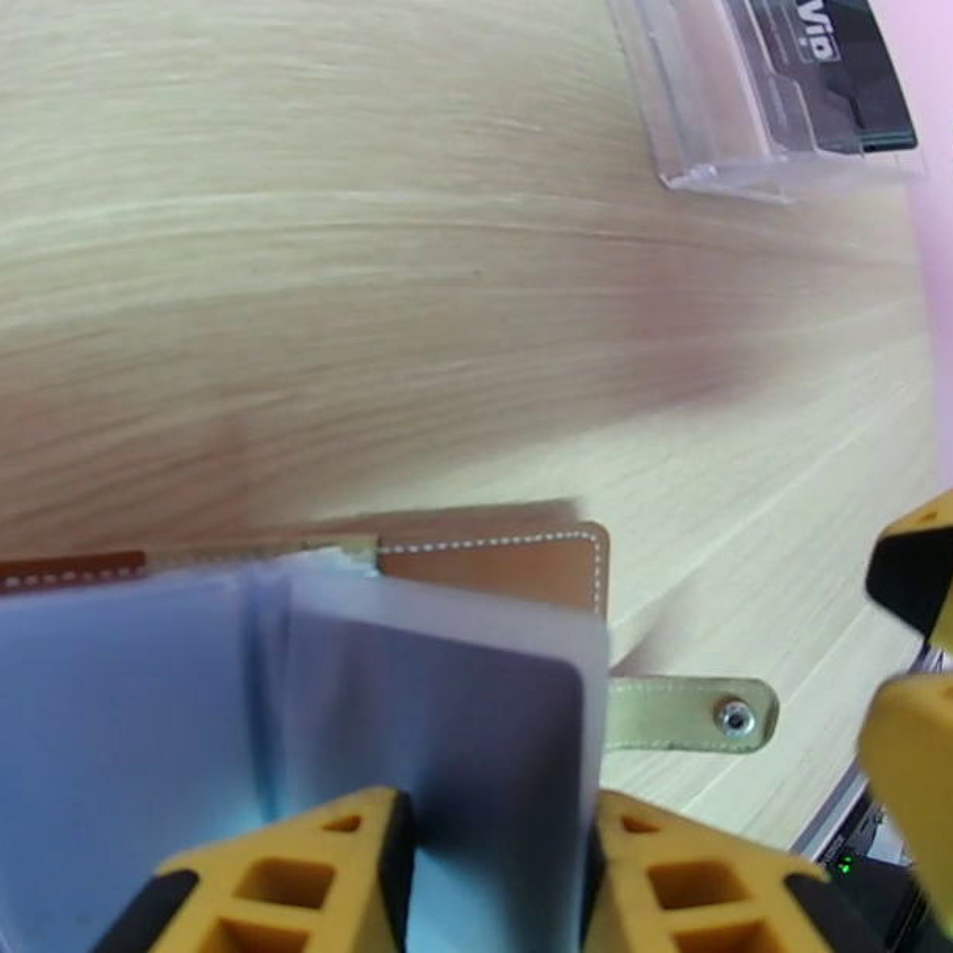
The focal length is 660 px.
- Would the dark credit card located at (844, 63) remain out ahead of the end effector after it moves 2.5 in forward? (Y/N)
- Y
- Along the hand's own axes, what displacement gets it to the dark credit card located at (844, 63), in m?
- right 0.121 m, then up 0.140 m, then forward 0.147 m
